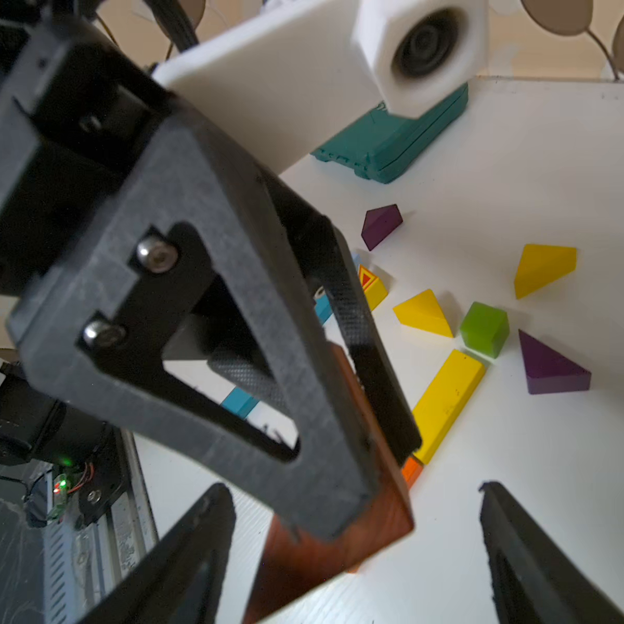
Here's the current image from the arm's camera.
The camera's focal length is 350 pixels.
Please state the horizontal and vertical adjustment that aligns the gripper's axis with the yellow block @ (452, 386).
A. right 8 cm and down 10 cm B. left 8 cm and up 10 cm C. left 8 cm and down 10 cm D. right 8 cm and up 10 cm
A
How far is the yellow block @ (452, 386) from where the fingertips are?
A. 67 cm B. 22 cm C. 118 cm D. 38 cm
B
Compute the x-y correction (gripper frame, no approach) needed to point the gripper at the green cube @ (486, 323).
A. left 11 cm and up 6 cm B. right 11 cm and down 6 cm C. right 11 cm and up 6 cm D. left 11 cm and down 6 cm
B
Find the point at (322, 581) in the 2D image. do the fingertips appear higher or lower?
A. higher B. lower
A
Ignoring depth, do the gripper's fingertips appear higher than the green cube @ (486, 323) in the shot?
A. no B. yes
A
